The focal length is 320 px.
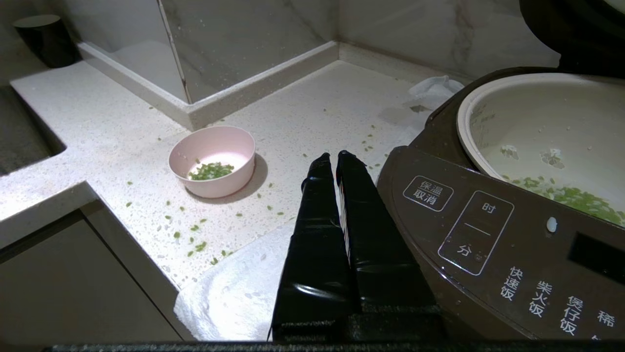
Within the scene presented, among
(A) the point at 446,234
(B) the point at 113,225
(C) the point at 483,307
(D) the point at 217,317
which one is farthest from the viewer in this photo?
(B) the point at 113,225

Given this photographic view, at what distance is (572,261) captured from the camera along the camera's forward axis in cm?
12.8

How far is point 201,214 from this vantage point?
407mm

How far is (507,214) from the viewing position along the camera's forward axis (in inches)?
5.81

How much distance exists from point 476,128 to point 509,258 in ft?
0.65

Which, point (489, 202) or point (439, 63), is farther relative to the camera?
point (439, 63)

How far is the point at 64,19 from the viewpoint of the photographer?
29.66 inches

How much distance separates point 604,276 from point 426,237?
0.07 meters

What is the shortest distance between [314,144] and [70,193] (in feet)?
1.20

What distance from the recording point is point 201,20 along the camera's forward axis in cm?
47.8

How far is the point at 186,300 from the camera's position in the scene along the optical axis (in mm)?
318

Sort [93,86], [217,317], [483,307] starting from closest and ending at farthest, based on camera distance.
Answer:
[483,307] → [217,317] → [93,86]

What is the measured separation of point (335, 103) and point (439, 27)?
243 mm

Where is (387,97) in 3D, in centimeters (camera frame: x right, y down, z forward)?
(15.1, -16.1, 61.6)

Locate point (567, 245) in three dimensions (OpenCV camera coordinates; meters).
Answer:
(0.110, 0.029, 0.133)

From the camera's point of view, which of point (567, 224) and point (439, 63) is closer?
point (567, 224)

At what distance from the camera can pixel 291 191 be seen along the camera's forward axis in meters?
0.43

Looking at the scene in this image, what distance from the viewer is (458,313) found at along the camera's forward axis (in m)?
0.13

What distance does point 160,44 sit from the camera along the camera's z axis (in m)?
0.48

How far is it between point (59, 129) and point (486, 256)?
26.83 inches

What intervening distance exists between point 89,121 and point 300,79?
1.351 ft

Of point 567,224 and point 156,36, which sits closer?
point 567,224

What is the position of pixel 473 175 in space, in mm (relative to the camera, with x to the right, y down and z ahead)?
(87, -2, 167)
